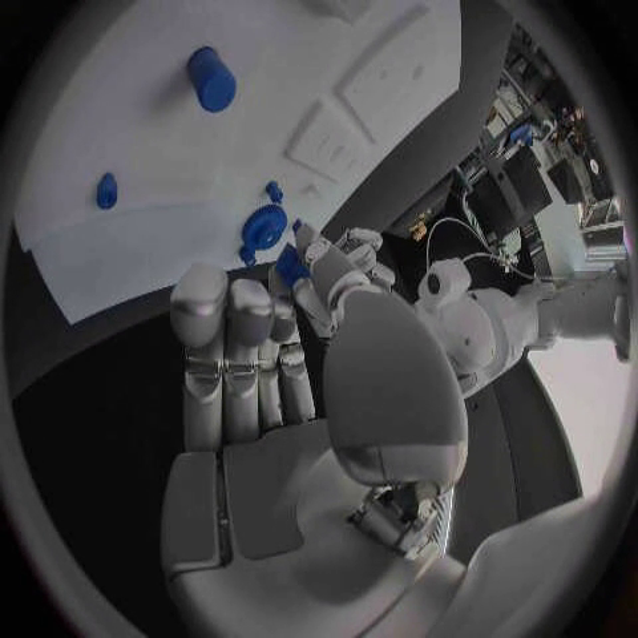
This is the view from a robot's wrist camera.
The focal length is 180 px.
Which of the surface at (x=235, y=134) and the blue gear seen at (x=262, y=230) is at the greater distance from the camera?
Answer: blue gear seen at (x=262, y=230)
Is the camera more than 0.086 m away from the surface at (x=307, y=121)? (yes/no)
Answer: yes
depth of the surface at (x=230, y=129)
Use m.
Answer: 0.091
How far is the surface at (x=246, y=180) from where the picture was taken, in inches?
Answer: 5.5
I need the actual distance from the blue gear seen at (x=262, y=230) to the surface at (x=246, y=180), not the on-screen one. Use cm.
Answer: 6.1
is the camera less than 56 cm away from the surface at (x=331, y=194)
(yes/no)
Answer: yes
